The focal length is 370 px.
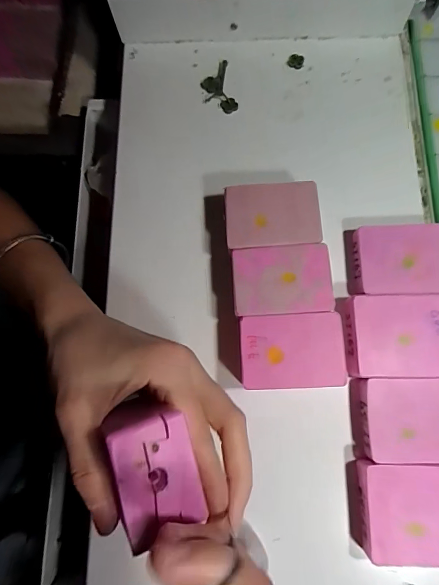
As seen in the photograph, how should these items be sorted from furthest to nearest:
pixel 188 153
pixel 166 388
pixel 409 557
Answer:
1. pixel 188 153
2. pixel 409 557
3. pixel 166 388

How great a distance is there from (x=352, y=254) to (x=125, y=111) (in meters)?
0.23

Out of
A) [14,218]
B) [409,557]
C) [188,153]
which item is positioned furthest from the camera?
[188,153]

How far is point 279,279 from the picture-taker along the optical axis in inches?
10.16

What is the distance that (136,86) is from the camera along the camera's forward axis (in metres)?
0.33

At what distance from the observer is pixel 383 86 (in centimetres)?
31.8

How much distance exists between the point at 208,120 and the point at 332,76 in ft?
0.39

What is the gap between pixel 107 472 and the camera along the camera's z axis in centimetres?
16.6

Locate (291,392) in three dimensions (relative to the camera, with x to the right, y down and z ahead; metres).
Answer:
(0.053, 0.073, 0.271)

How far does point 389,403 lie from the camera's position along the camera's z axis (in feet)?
0.83

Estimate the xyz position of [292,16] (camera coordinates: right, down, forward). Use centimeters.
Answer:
(6.3, -23.8, 31.0)

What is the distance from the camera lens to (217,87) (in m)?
0.32

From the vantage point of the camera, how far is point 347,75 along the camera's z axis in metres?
0.32

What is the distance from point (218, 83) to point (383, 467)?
0.33 meters

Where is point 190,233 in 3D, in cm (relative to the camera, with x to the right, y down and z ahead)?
(-2.3, -4.8, 30.3)

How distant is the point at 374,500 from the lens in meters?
0.24

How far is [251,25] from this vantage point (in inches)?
12.63

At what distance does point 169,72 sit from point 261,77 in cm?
8.4

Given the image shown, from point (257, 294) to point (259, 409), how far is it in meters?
0.09

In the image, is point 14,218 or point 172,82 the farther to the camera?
point 172,82

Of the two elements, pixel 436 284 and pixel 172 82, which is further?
pixel 172 82

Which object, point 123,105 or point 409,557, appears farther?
point 123,105

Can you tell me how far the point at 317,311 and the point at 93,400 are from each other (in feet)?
0.50
